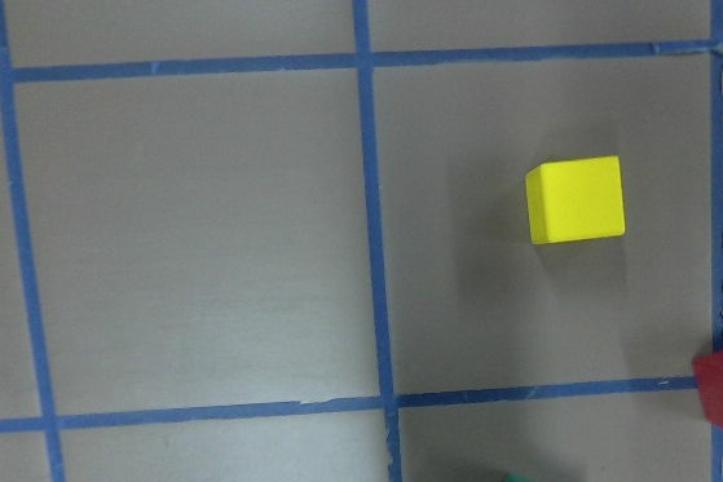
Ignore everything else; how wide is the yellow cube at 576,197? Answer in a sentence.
I'd say 6.2 cm.
